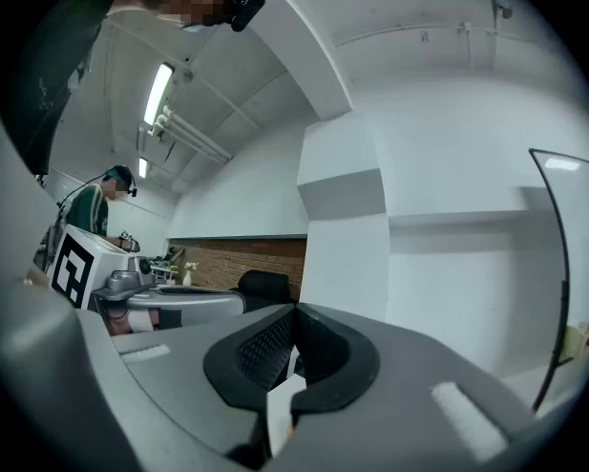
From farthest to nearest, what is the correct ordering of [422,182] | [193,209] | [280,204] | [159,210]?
[159,210]
[193,209]
[280,204]
[422,182]

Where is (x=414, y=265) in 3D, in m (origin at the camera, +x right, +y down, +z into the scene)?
(0.604, 0.148, 0.597)

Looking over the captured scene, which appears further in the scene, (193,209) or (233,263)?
(193,209)

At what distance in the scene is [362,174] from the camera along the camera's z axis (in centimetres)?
55.4

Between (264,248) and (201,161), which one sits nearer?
(264,248)

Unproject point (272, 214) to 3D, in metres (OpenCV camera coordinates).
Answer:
(-0.174, -0.171, 1.129)

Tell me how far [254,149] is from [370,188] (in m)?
1.924

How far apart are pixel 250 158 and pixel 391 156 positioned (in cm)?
177.1

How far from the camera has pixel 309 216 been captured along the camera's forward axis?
32.09 inches

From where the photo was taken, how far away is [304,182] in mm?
725

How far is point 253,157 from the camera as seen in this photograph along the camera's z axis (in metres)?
1.791

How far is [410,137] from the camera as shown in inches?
24.51

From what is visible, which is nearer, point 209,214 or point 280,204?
point 280,204

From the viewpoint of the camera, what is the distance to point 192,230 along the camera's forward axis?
237.0 cm

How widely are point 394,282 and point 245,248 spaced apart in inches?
51.02

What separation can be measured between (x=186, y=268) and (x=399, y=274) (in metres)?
2.159

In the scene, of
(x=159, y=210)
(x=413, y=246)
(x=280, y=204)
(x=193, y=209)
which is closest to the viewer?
(x=413, y=246)

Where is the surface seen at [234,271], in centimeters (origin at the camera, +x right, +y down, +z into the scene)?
(-64.0, 38.3, 145.2)

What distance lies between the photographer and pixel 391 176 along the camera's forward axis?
63.6 cm

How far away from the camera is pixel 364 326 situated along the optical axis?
0.069 meters

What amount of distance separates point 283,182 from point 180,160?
12.526ft

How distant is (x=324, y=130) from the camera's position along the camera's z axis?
78.7cm

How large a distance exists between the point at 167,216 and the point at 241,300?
6.512m
